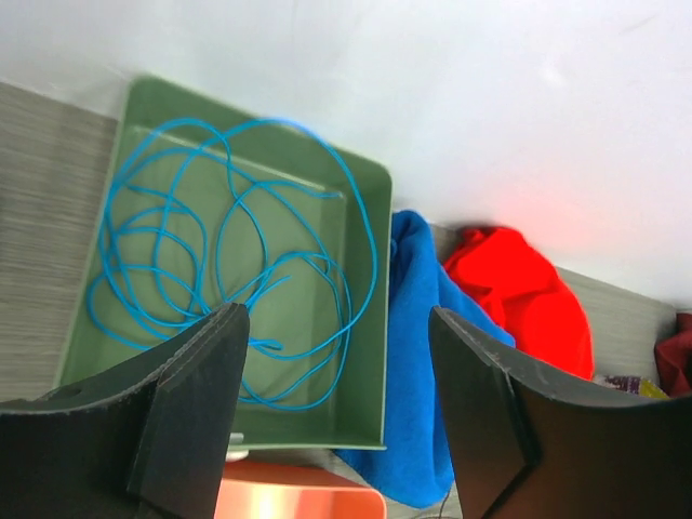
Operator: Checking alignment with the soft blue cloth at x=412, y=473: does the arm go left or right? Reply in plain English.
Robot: Relative to the end effector, the soft blue cloth at x=412, y=473 falls on the right.
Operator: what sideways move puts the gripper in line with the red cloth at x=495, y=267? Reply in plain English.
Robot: To be in line with the red cloth at x=495, y=267, the fingertips should slide 14.0 centimetres right.
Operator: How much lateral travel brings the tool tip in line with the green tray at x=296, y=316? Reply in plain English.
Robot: The off-center distance of the green tray at x=296, y=316 from the gripper centerline is 3.3 centimetres left.
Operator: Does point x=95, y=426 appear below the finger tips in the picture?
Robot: Yes.
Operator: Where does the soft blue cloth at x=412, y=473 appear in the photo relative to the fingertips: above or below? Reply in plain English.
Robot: The soft blue cloth at x=412, y=473 appears below the fingertips in the photo.
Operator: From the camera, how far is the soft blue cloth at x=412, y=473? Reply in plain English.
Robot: The soft blue cloth at x=412, y=473 sits 29.6 centimetres from the camera.
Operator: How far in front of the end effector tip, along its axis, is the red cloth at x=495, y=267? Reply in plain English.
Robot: The approach-axis offset between the TCP and the red cloth at x=495, y=267 is 16.0 centimetres.
